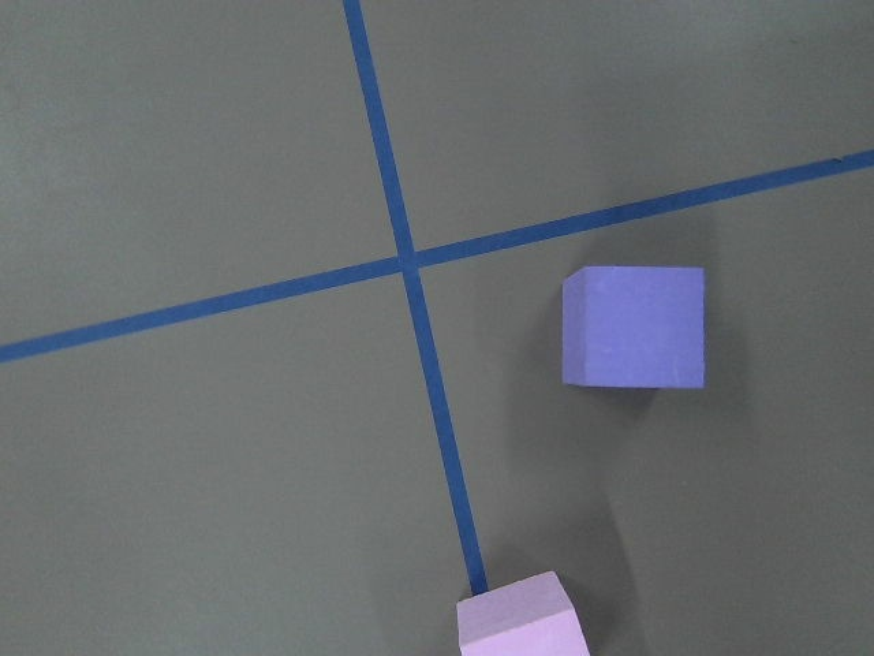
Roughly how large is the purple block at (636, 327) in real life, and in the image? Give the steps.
Physical size ≈ 7.5 cm
Endpoints: (563, 327), (703, 327)
Apparent size = 703 − 563 = 140 px
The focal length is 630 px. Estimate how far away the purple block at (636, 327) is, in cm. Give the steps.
Depth = focal length × physical size ÷ apparent size = 630 × 7.5 ÷ 140 = 33.8 cm
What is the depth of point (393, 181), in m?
0.378
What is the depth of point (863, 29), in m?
0.383
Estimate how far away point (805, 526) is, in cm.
37.4
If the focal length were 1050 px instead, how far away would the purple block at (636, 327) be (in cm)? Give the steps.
Depth = focal length × physical size ÷ apparent size = 1050 × 7.5 ÷ 140 = 56.2 cm
